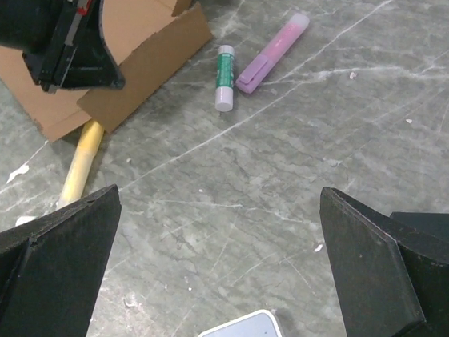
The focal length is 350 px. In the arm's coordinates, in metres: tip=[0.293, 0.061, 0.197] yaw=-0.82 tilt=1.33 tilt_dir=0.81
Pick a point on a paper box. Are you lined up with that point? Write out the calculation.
Paper box: at (142, 16)
Where the gripper would land if lowered vertically: (275, 262)
Error right in the picture ≈ -0.160 m
Error up in the picture ≈ 0.319 m
Picture right, in the arm's axes = (cos(yaw), sin(yaw)) = (cos(-0.82), sin(-0.82)) = (0.682, -0.731)
Picture up, in the arm's axes = (-sin(yaw), cos(yaw)) = (0.731, 0.682)
Move = error right · picture right + error up · picture up = -0.160 · (0.682, -0.731) + 0.319 · (0.731, 0.682) = (0.124, 0.335) m
Target = tip + move = (0.293, 0.061) + (0.124, 0.335) = (0.417, 0.396) m
Length of the move = √(0.124² + 0.335²) = 0.357 m
Lined up (within 0.02 m)? 0.357 ≥ 0.02, so no
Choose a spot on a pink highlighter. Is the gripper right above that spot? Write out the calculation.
Pink highlighter: at (267, 58)
Where the gripper would land if lowered vertically: (275, 262)
Error right in the picture ≈ 0.004 m
Error up in the picture ≈ 0.219 m
Picture right, in the arm's axes = (cos(yaw), sin(yaw)) = (cos(-0.82), sin(-0.82)) = (0.682, -0.731)
Picture up, in the arm's axes = (-sin(yaw), cos(yaw)) = (0.731, 0.682)
Move = error right · picture right + error up · picture up = 0.004 · (0.682, -0.731) + 0.219 · (0.731, 0.682) = (0.163, 0.146) m
Target = tip + move = (0.293, 0.061) + (0.163, 0.146) = (0.456, 0.207) m
Length of the move = √(0.163² + 0.146²) = 0.219 m
Lined up (within 0.02 m)? 0.219 ≥ 0.02, so no
